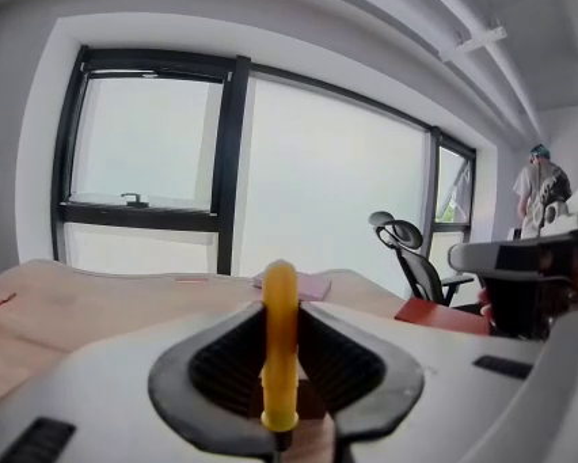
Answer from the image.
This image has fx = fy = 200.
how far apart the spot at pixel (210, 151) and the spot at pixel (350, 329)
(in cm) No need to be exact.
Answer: About 110cm.
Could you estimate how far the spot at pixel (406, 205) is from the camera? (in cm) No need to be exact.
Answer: 158cm from the camera.
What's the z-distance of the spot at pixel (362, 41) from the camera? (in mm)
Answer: Looks like 793mm.
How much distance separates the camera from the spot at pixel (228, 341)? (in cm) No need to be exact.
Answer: The camera is 7cm from the spot at pixel (228, 341).
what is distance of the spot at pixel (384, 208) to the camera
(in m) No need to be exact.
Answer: Depth: 1.50m.
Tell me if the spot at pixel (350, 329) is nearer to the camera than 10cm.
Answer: yep
